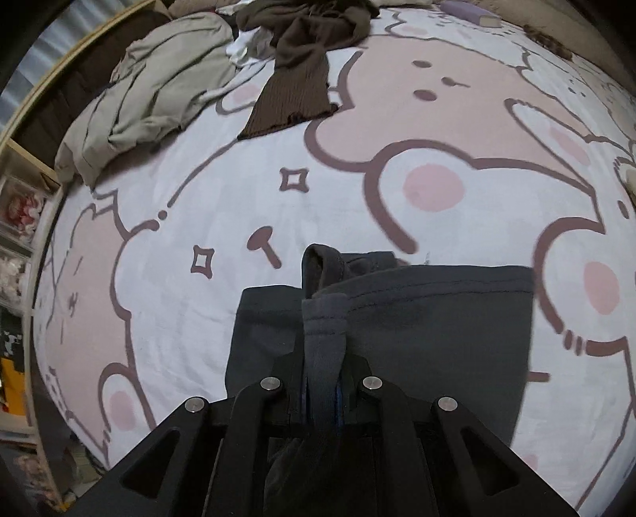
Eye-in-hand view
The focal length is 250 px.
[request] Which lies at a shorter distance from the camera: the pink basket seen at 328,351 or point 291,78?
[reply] I can't answer that: there isn't a pink basket in the photo.
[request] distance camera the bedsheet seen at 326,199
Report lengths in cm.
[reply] about 16.6 cm
